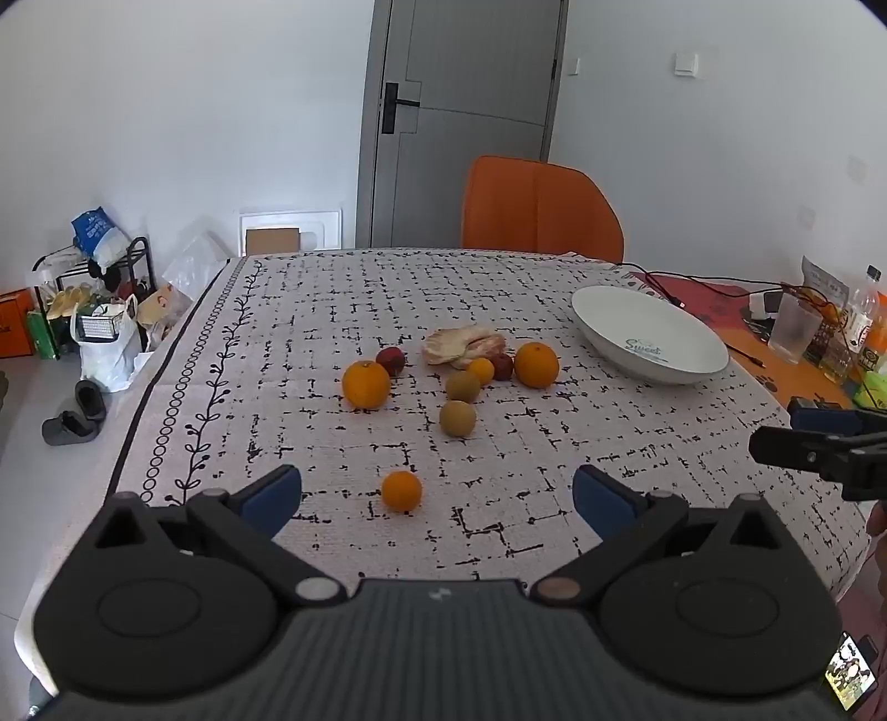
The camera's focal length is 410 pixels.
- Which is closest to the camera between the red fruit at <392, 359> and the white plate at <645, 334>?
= red fruit
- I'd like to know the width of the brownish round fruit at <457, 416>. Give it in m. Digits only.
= 0.026
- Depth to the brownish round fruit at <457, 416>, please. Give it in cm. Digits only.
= 29.9
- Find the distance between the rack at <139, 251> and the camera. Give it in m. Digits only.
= 1.448
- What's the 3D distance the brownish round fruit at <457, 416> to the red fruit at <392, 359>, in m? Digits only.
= 0.088
